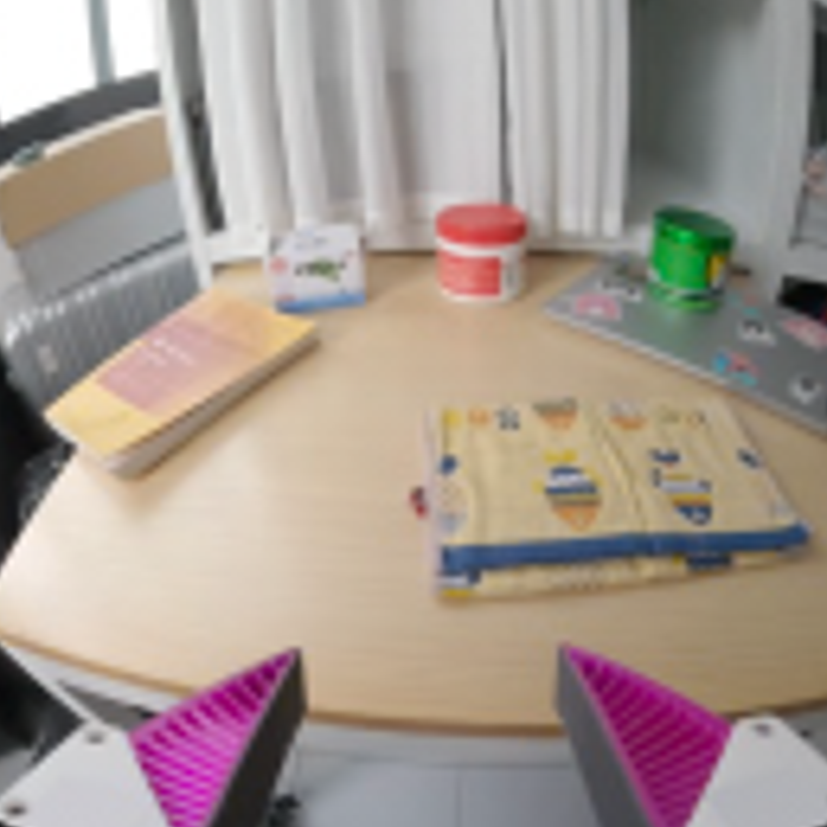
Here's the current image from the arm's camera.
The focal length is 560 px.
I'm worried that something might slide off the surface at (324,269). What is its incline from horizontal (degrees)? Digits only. 82
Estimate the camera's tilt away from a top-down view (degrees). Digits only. 52
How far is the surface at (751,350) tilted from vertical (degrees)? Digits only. 89
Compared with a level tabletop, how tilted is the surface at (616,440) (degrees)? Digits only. 3
